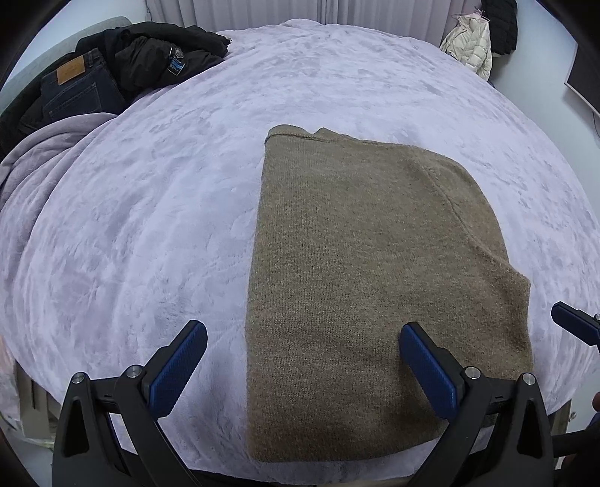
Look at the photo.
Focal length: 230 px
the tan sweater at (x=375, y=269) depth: 13.2 cm
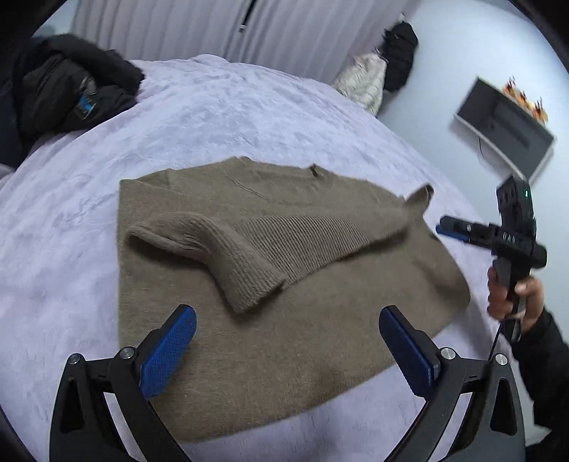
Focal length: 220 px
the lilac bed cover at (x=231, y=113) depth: 40.0 cm
